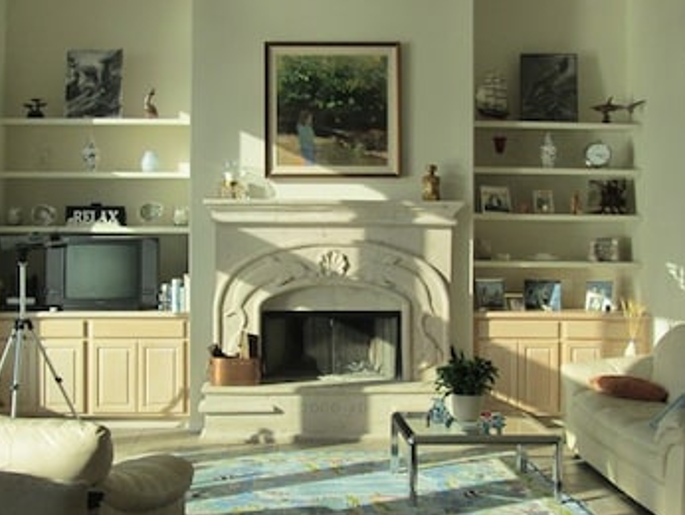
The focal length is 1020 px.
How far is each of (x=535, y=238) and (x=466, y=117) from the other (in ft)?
4.63

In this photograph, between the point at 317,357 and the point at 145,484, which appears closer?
the point at 145,484

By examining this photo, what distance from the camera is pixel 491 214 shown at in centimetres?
845

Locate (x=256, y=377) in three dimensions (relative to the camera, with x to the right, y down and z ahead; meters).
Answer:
(-0.66, 0.92, 7.83)

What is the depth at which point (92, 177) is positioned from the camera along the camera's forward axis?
8378mm

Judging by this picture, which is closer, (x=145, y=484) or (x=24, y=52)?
(x=145, y=484)

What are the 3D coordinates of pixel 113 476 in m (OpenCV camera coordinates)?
(-0.83, 0.80, 3.71)

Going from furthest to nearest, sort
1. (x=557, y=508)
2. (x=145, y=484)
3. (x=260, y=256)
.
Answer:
1. (x=260, y=256)
2. (x=557, y=508)
3. (x=145, y=484)

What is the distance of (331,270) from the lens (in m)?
8.01

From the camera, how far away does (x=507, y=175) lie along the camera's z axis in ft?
29.2

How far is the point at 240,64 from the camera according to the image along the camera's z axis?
8031 millimetres

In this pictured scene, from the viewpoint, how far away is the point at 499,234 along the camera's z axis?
29.3ft

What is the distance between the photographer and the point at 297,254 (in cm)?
799

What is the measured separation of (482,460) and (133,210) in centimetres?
368

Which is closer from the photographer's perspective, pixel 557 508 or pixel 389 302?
pixel 557 508

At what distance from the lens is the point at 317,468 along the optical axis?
22.0 feet

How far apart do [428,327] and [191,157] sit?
90.3 inches

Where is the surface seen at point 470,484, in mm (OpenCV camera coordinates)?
(781, 1388, 6289)

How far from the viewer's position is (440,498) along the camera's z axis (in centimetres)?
595

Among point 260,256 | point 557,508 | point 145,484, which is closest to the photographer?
point 145,484

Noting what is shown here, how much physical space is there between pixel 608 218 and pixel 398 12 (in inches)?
96.5

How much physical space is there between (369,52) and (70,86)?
252cm

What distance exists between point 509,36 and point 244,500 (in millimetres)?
4840
